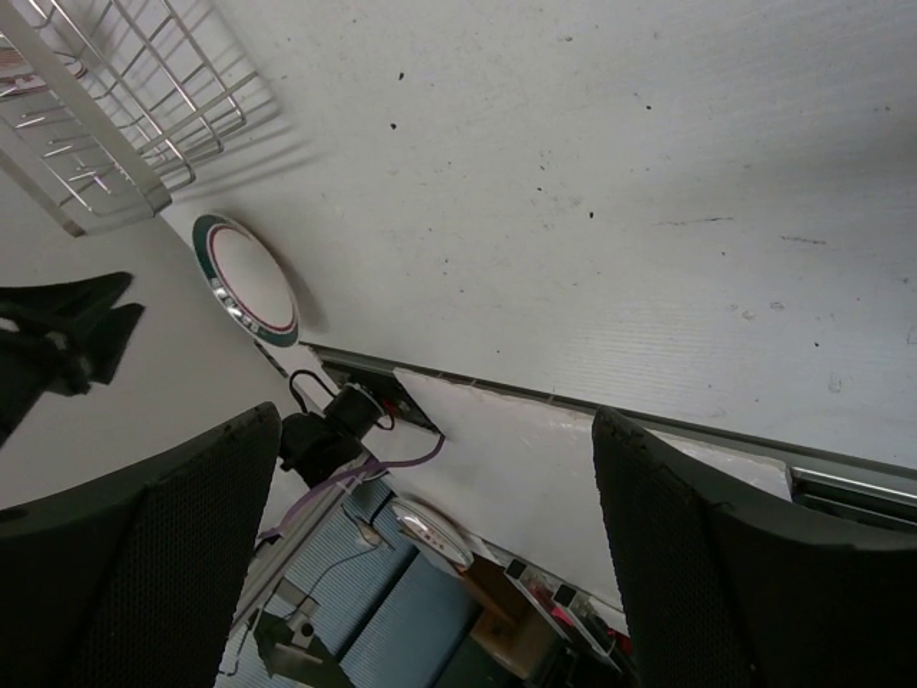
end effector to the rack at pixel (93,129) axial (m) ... 0.203
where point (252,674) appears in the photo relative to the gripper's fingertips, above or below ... below
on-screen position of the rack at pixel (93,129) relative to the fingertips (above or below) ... above
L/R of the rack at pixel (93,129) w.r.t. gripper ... left
